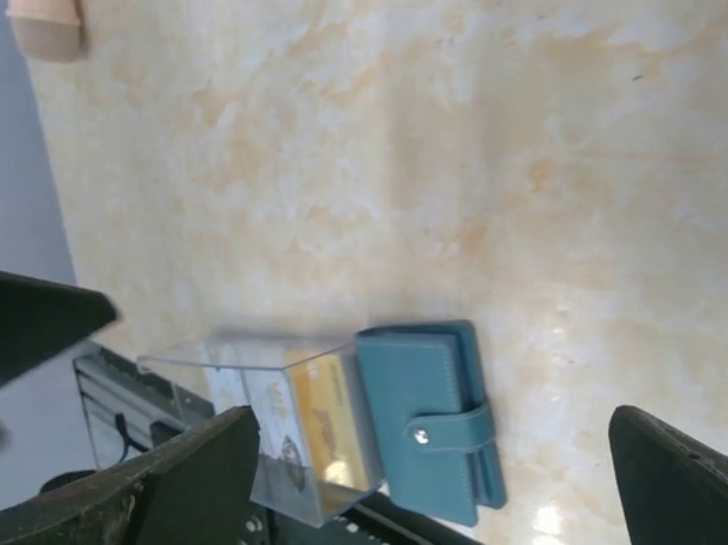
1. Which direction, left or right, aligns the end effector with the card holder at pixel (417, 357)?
Going by the photo, left.
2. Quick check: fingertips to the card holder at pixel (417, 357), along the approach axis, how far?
About 11.1 cm, forward only.
